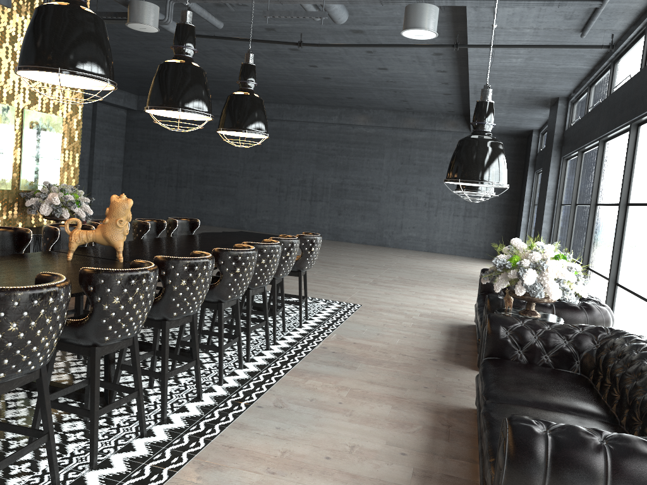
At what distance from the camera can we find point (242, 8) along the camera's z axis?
881cm

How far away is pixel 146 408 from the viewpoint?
152 inches

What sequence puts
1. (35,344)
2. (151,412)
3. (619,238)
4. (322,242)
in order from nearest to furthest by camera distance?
(35,344) < (151,412) < (619,238) < (322,242)

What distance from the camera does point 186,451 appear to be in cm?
332

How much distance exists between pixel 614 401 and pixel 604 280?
364cm

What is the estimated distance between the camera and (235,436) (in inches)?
141

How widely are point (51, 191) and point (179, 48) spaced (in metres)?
3.50

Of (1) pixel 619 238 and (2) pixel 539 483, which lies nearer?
(2) pixel 539 483

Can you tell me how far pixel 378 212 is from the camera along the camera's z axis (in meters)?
18.1

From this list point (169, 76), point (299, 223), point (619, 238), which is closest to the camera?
point (169, 76)

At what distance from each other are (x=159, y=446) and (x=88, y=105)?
1754 cm

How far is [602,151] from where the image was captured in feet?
24.7

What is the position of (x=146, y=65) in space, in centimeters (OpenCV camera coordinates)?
(-448, -435, 1420)

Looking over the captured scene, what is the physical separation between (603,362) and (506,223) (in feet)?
45.4

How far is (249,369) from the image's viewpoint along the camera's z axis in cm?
490

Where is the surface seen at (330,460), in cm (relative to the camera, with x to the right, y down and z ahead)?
(4, 135, 340)

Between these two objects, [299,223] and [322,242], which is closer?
[322,242]

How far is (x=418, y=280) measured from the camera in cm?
1129

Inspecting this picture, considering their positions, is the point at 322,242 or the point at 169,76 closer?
the point at 169,76

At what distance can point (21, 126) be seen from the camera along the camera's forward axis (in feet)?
24.2

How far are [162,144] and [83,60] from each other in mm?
17175

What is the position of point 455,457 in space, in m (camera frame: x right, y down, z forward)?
(0.85, 1.42, 3.59)

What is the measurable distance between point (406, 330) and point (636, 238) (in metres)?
2.73
